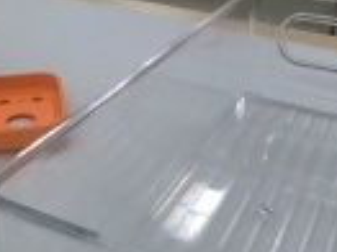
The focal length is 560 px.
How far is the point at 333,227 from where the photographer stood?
0.253 metres

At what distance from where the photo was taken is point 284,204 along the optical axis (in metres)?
0.266

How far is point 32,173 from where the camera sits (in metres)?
0.151

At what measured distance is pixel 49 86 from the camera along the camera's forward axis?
34.5 cm

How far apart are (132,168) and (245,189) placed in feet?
0.253

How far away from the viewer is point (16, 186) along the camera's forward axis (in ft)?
0.477

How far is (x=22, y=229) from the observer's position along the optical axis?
134 millimetres

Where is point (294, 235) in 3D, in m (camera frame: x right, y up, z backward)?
(0.054, -0.047, -0.248)

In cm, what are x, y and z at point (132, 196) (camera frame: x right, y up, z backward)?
(-1.5, -2.8, -22.8)

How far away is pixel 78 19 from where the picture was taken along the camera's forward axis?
0.495 meters

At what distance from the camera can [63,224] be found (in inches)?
5.06

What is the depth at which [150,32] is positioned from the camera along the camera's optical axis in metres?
0.473

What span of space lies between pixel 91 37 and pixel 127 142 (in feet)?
0.875

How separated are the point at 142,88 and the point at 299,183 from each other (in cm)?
11.4

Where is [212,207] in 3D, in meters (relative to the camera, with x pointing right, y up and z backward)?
(0.020, -0.037, -0.261)
